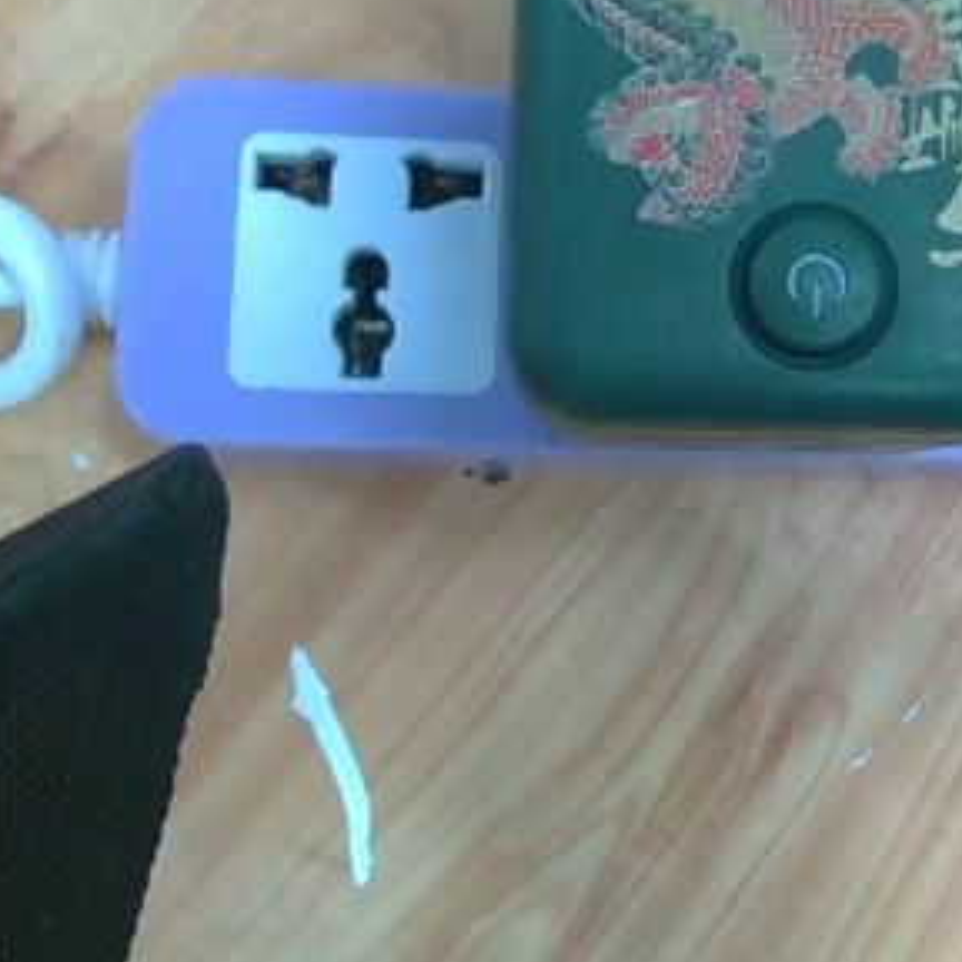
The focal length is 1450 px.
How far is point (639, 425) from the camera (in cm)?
13.5
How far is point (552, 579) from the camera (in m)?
0.214
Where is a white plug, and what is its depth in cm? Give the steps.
Pixel: (369, 212)
Opposite edges: (362, 390), (372, 140)
Span in the image = √((372 − 362)² + (390 − 140)²) = 250 px
Real span ≈ 3.3 cm
Depth = focal length × real span / span in the image = 1450 × 3.3 / 250 = 19.1 cm
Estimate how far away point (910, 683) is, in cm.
21.9
